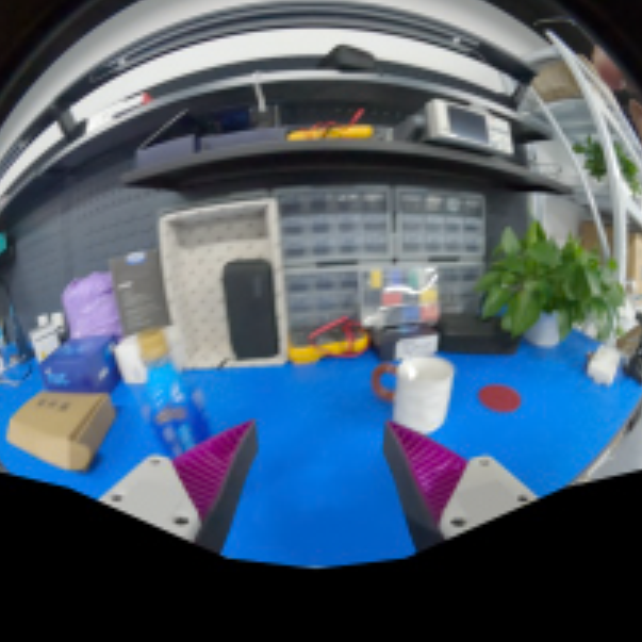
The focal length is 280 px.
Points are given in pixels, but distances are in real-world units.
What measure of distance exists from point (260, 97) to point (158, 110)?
0.911 ft

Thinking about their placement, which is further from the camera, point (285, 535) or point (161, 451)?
point (161, 451)

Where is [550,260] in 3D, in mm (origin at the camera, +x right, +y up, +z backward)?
(493, 126, -428)

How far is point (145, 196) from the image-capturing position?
0.67 metres

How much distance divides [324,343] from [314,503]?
372mm

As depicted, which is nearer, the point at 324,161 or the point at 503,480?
the point at 503,480

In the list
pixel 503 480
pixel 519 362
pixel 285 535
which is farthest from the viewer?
pixel 519 362

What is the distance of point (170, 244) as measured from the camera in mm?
531

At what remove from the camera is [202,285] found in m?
0.62

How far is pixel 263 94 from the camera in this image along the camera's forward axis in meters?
0.51

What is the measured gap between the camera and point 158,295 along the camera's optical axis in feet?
1.90

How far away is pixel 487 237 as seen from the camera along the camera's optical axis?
0.83 m

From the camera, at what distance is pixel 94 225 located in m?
0.67

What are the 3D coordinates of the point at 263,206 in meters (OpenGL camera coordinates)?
(-0.114, 0.228, -0.514)

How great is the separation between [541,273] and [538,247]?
3.22 inches

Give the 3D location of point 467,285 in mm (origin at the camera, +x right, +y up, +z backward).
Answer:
(413, 97, -703)

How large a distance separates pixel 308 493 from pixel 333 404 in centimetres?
19.1

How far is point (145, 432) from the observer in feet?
1.27

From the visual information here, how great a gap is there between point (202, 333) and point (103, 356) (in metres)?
0.27

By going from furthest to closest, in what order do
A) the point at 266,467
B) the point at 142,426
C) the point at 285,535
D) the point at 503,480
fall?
1. the point at 142,426
2. the point at 266,467
3. the point at 285,535
4. the point at 503,480

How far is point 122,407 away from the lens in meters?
0.45

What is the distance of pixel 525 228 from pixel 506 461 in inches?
37.20

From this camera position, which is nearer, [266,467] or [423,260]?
[266,467]
